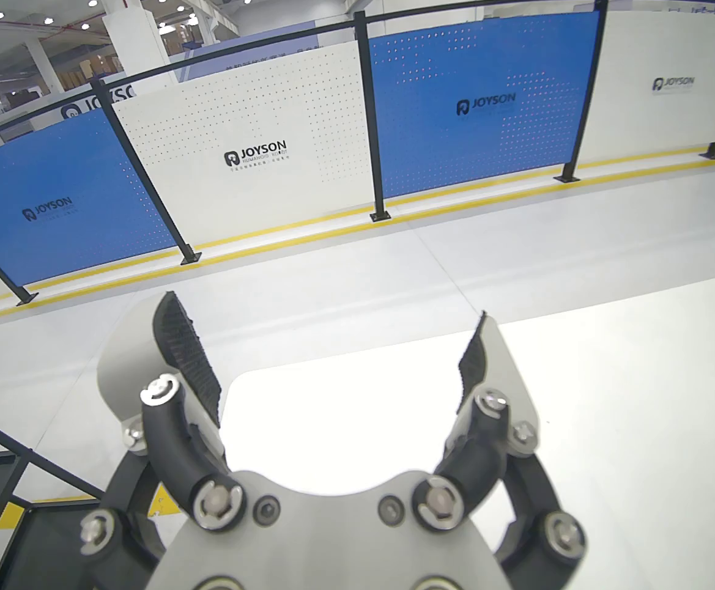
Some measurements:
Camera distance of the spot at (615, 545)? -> 25 cm
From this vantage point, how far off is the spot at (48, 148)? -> 140 cm
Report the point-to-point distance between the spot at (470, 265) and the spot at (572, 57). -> 149 cm
